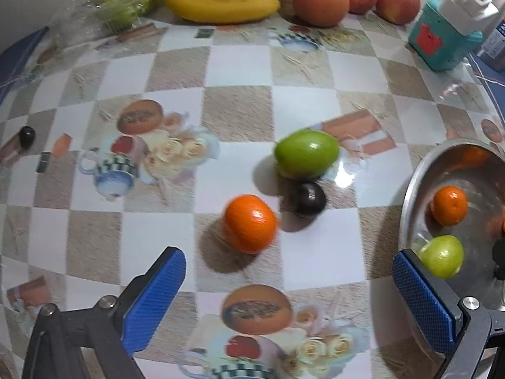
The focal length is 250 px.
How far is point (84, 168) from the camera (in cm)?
18.3
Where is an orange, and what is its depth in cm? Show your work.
Position in the image: (249, 220)
Edge pixels: (250, 194), (250, 253)
Size in the image = 253 − 194 = 59 px
Actual size ≈ 3.9 cm
Depth = focal length × actual size / size in the image = 250 × 3.9 / 59 = 16.5 cm
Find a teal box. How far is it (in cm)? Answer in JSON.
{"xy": [434, 37], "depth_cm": 25.5}
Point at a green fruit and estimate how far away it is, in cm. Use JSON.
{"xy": [306, 153], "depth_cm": 18.0}
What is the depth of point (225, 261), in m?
0.176
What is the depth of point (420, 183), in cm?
18.4
